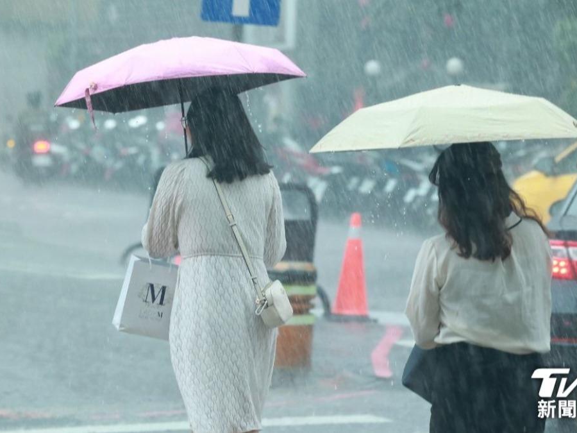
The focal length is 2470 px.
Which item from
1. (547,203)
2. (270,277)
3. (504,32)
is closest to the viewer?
(270,277)

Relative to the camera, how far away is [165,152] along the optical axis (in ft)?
176

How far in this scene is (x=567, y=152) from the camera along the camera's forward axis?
25590 millimetres

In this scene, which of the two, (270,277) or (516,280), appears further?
(270,277)

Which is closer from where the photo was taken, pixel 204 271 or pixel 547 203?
pixel 204 271

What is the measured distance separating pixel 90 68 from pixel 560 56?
3834cm

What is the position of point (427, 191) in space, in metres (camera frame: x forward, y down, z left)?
(40.95, -0.41, -2.30)

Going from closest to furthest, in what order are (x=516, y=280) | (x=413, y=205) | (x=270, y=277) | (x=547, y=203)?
(x=516, y=280), (x=270, y=277), (x=547, y=203), (x=413, y=205)

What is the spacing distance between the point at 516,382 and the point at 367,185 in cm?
3603

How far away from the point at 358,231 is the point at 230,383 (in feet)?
42.9

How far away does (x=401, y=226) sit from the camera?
3904 centimetres

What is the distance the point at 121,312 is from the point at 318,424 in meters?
4.95

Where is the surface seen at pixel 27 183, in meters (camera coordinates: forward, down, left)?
(50.45, -0.68, 5.34)

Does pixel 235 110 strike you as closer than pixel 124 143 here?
Yes

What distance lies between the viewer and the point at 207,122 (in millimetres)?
8616

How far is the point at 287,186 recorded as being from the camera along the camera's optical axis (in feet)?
50.4

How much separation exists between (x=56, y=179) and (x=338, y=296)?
30.5m

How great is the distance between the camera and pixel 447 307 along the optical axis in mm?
7787

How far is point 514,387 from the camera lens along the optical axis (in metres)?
7.78

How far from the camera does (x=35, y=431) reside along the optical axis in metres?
13.4

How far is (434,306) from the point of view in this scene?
7.84 meters

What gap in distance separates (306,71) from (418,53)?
8.12 m

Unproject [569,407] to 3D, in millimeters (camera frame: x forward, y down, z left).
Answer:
(11959, 923, -1362)
